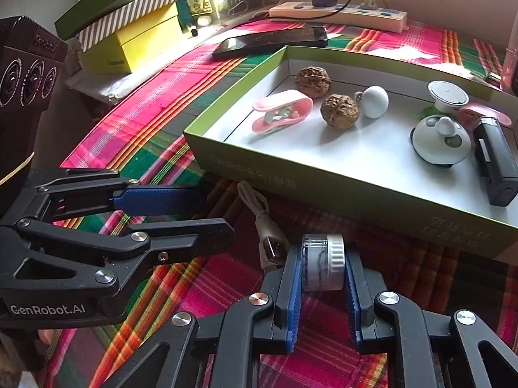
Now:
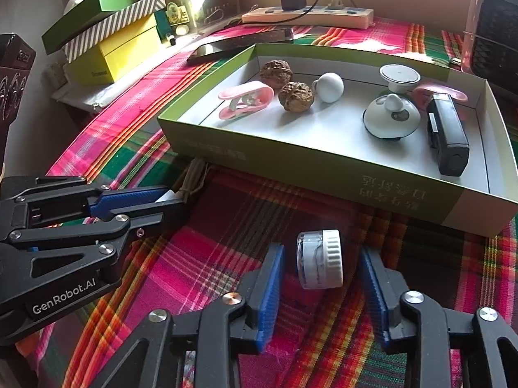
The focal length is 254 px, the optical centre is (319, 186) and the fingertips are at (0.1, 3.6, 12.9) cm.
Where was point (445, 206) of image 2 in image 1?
[501, 244]
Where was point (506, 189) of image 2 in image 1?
out of view
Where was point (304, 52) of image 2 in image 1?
[341, 59]
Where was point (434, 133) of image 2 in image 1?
[485, 162]
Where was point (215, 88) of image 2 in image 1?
[246, 95]
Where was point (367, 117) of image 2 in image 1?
[416, 138]
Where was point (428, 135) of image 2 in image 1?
[476, 162]
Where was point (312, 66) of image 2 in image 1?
[350, 74]
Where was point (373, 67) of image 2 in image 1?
[417, 81]
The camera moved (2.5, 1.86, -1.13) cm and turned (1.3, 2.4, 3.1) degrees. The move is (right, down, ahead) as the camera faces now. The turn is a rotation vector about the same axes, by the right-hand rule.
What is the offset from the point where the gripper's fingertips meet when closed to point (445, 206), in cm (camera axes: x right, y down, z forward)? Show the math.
In image 1: (501, 244)
Lens distortion: too large to triangulate
Estimated depth: about 12.0 cm
Right of the camera: about 6.5 cm
Down from the camera: about 1.0 cm
From the fingertips = (right, down, depth) - fingertips = (6.5, 1.0, 12.0) - (0.1, 3.6, 12.9) = (6.4, -2.6, -0.9) cm
Between the fingers? no
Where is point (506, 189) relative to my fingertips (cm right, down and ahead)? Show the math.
In image 1: out of view, so can't triangulate
Estimated depth: about 12.0 cm
Right of the camera: about 11.0 cm
Down from the camera: about 0.2 cm
From the fingertips = (right, down, depth) - fingertips = (11.0, 0.2, 12.0) - (0.1, 3.6, 12.9) = (10.9, -3.4, -0.9) cm
Between the fingers? no
